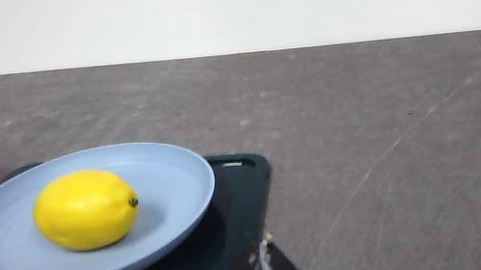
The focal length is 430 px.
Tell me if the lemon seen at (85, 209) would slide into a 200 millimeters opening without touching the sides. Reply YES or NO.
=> YES
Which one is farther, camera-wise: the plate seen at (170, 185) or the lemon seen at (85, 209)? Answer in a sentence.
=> Measured from the camera, the farther of the plate seen at (170, 185) and the lemon seen at (85, 209) is the plate.
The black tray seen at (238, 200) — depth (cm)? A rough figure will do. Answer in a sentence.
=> The range from the camera to the black tray seen at (238, 200) is 37 centimeters.
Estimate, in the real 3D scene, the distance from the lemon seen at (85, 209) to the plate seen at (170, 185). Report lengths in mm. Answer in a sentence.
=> The real-world distance between the lemon seen at (85, 209) and the plate seen at (170, 185) is approximately 93 millimeters.
